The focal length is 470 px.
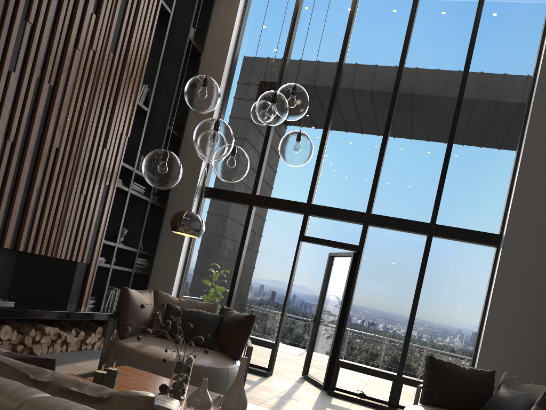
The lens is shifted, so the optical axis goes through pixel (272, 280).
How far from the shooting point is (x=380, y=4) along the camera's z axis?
6747mm

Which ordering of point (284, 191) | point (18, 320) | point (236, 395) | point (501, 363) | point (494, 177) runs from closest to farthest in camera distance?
point (236, 395) → point (18, 320) → point (501, 363) → point (494, 177) → point (284, 191)

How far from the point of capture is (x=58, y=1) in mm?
4368

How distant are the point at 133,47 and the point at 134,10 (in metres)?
0.39

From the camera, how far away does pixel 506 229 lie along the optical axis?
5755 mm

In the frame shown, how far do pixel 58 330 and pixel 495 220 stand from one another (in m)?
5.46

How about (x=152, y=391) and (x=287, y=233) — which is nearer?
(x=152, y=391)

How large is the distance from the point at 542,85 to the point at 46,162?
584 centimetres

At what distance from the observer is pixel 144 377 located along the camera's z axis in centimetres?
333

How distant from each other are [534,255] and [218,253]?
4.24m

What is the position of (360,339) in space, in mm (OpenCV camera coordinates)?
(1202, 796, 6395)

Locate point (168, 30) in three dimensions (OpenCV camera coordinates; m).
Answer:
(-1.40, -3.36, 6.27)

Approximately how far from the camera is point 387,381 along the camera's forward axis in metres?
6.22

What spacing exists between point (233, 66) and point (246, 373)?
16.1ft

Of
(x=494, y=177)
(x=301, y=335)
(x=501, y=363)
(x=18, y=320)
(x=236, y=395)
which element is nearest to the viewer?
(x=236, y=395)

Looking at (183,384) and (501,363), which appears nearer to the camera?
(183,384)

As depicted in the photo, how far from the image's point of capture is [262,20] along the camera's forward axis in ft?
23.8

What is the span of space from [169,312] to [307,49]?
15.0ft

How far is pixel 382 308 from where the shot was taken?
6.35 meters

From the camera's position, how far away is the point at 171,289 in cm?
698

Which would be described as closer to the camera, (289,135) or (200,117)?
(289,135)

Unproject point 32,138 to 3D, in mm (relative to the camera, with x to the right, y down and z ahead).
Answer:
(-2253, -1338, 4368)

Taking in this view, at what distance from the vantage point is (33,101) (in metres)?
4.34
